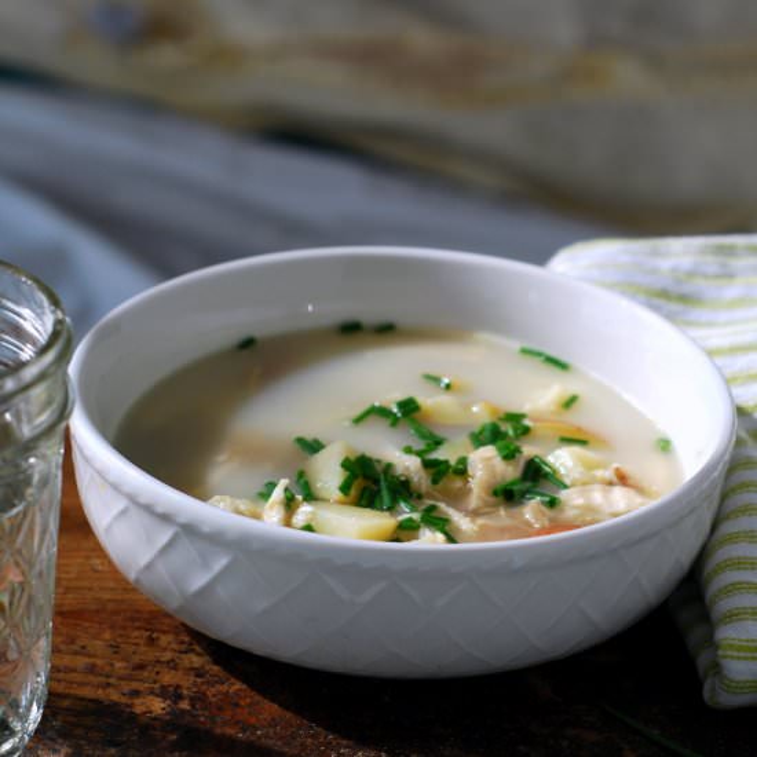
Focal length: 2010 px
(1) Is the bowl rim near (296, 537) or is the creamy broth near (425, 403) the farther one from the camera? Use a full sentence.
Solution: Looking at the bowl rim near (296, 537) and the creamy broth near (425, 403), the one further back is the creamy broth.
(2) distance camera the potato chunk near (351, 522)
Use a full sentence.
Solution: Measured from the camera, the potato chunk near (351, 522) is 0.496 m away.
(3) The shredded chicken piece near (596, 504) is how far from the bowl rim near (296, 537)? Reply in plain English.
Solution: Straight-line distance, the bowl rim near (296, 537) to the shredded chicken piece near (596, 504): 0.101 m.
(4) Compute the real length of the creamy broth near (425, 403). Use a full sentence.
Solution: In real life, the creamy broth near (425, 403) is about 0.152 m long.
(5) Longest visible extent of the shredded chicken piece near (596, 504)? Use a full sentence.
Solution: Based on the photo, the length of the shredded chicken piece near (596, 504) is estimated at 0.025 m.
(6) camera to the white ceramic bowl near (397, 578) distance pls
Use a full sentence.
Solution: From the viewpoint of this photo, the white ceramic bowl near (397, 578) is 0.455 m away.
